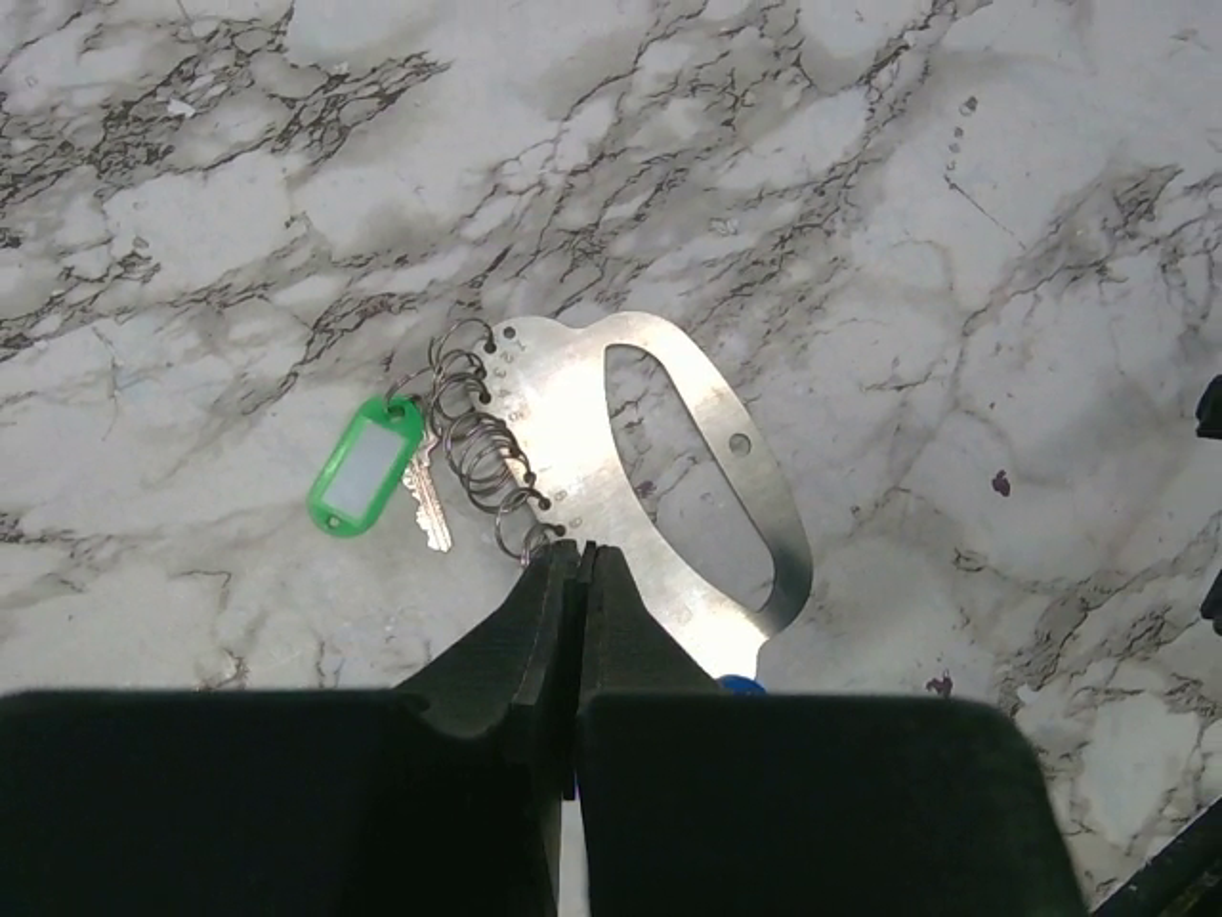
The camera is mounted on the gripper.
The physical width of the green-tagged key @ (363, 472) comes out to 0.9 inches.
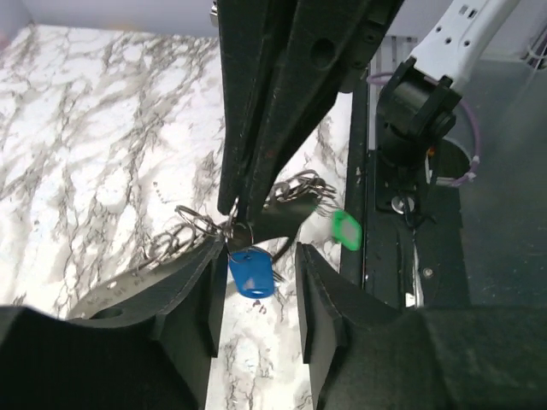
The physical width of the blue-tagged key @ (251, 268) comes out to 0.8 inches.
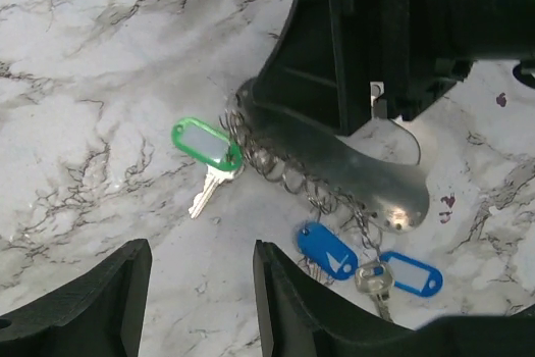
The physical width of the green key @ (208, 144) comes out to 0.9 inches.
